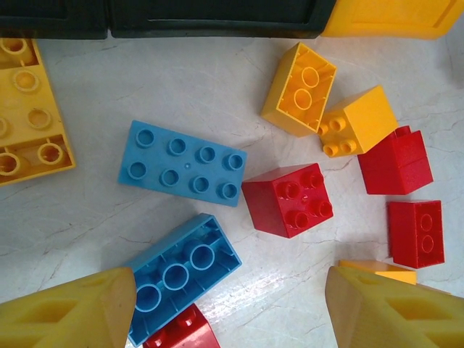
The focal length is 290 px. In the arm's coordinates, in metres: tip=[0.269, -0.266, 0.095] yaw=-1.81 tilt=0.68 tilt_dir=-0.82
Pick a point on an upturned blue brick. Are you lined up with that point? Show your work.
Upturned blue brick: pixel (185, 272)
Going straight down, the gripper lands at: (184, 254)
Offset right in the picture ~ 0.000 m
Offset up in the picture ~ -0.008 m
Picture right, in the arm's axes = (cos(yaw), sin(yaw)) = (cos(-1.81), sin(-1.81)) = (-0.237, -0.972)
Picture up, in the arm's axes = (-sin(yaw), cos(yaw)) = (0.972, -0.237)
Move = offset right * picture right + offset up * picture up = 0.000 * (-0.237, -0.972) + (-0.008) * (0.972, -0.237) = (-0.008, 0.002) m
Target = tip + move = (0.269, -0.266) + (-0.008, 0.002) = (0.261, -0.264) m
Distance to move = sqrt((-0.008)**2 + 0.002**2) = 0.008 m
Lined up (within 0.02 m)? 0.008 < 0.02, so yes
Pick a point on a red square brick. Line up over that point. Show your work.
Red square brick: pixel (286, 199)
Going straight down, the gripper lands at: (184, 254)
Offset right in the picture ~ 0.049 m
Offset up in the picture ~ 0.027 m
Picture right, in the arm's axes = (cos(yaw), sin(yaw)) = (cos(-1.81), sin(-1.81)) = (-0.237, -0.972)
Picture up, in the arm's axes = (-sin(yaw), cos(yaw)) = (0.972, -0.237)
Move = offset right * picture right + offset up * picture up = 0.049 * (-0.237, -0.972) + 0.027 * (0.972, -0.237) = (0.015, -0.054) m
Target = tip + move = (0.269, -0.266) + (0.015, -0.054) = (0.284, -0.320) m
Distance to move = sqrt(0.015**2 + (-0.054)**2) = 0.056 m
Lined up already (within 0.02 m)? 0.056 >= 0.02, so no
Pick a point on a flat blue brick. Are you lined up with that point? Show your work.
Flat blue brick: pixel (183, 163)
Going straight down, the gripper lands at: (184, 254)
Offset right in the picture ~ -0.001 m
Offset up in the picture ~ 0.046 m
Picture right, in the arm's axes = (cos(yaw), sin(yaw)) = (cos(-1.81), sin(-1.81)) = (-0.237, -0.972)
Picture up, in the arm's axes = (-sin(yaw), cos(yaw)) = (0.972, -0.237)
Move = offset right * picture right + offset up * picture up = -0.001 * (-0.237, -0.972) + 0.046 * (0.972, -0.237) = (0.045, -0.010) m
Target = tip + move = (0.269, -0.266) + (0.045, -0.010) = (0.314, -0.276) m
Distance to move = sqrt(0.045**2 + (-0.010)**2) = 0.046 m
Lined up (within 0.02 m)? 0.046 >= 0.02, so no
